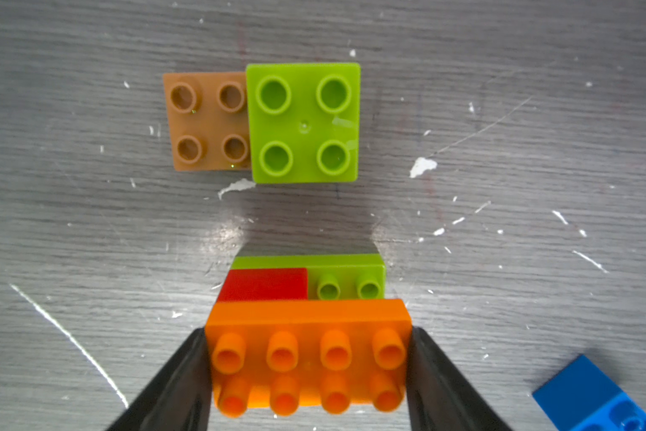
### In the picture, if the top orange brick near (206, 98) slid a little to the right, would the sideways gap between the top orange brick near (206, 98) and the orange oblong lego brick near (313, 353) widen?
no

### Suppose something hits the blue brick near (583, 402) on the side opposite the top orange brick near (206, 98). Does the blue brick near (583, 402) move right or left in the image?
left

### From the camera's view, the space between the blue brick near (583, 402) and the orange oblong lego brick near (313, 353) lies on which side of the orange oblong lego brick near (313, 353), right or left?
right

